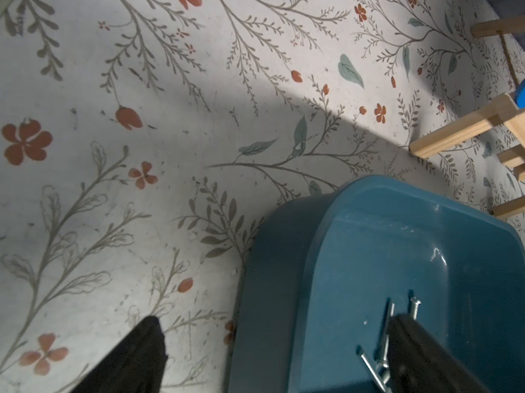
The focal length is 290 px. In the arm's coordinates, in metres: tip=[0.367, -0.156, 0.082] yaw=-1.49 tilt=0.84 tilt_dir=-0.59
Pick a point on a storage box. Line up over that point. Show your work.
Storage box: pixel (420, 247)
Spot straight below the gripper: (201, 288)
Error right in the image ≈ 0.191 m
Error up in the image ≈ 0.009 m
Image right, in the arm's axes = (cos(yaw), sin(yaw)) = (cos(-1.49), sin(-1.49)) = (0.081, -0.997)
Image up, in the arm's axes = (-sin(yaw), cos(yaw)) = (0.997, 0.081)
Move = error right × image right + error up × image up = 0.191 × (0.081, -0.997) + 0.009 × (0.997, 0.081) = (0.024, -0.190) m
Goal = tip + move = (0.367, -0.156) + (0.024, -0.190) = (0.391, -0.346) m
Distance to move = √(0.024² + (-0.190)²) = 0.192 m
Lined up before moving (within 0.02 m)? 0.192 ≥ 0.02, so no
